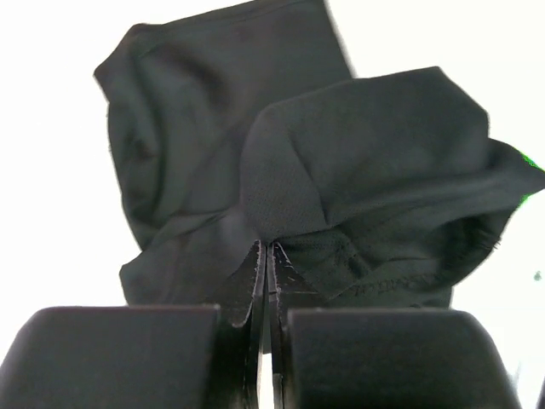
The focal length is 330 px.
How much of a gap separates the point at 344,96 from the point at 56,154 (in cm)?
36.1

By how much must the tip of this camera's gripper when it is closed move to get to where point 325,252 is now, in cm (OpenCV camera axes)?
(2.9, 0.4, 2.4)

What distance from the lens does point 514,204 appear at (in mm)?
168

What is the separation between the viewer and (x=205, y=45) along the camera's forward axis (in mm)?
280

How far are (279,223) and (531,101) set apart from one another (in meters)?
0.16

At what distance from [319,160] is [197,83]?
146 mm

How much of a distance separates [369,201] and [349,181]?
1.5cm

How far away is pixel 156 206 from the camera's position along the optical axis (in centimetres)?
29.5

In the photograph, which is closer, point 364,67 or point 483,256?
point 483,256

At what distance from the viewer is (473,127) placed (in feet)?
0.57

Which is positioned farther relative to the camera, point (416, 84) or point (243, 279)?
point (416, 84)

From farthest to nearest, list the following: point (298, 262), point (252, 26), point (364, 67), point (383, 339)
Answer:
1. point (252, 26)
2. point (364, 67)
3. point (298, 262)
4. point (383, 339)

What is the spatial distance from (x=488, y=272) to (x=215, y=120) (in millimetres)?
209

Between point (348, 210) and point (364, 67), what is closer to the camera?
point (348, 210)

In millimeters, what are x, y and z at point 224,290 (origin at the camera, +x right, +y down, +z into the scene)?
(-13, 22, 90)

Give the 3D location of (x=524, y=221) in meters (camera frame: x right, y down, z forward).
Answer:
(0.141, 0.008, 0.184)

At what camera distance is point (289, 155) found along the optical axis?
0.589 feet

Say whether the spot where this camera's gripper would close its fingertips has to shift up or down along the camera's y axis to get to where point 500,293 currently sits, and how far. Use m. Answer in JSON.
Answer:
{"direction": "down", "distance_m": 0.030}

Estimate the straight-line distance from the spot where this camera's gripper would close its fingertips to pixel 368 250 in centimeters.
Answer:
6.0

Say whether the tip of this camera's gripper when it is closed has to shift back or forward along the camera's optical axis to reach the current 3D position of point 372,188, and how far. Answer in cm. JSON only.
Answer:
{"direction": "forward", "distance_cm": 2.5}

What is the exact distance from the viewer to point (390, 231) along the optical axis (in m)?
0.18

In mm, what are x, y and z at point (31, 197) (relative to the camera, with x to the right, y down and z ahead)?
(-307, -13, 417)

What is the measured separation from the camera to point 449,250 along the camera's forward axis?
0.612 feet

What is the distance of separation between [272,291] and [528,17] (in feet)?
0.70

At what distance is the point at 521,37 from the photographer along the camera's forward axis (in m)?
0.18

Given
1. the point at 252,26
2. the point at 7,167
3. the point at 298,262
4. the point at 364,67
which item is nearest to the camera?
the point at 298,262

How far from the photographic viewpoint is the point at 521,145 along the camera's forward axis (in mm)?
185
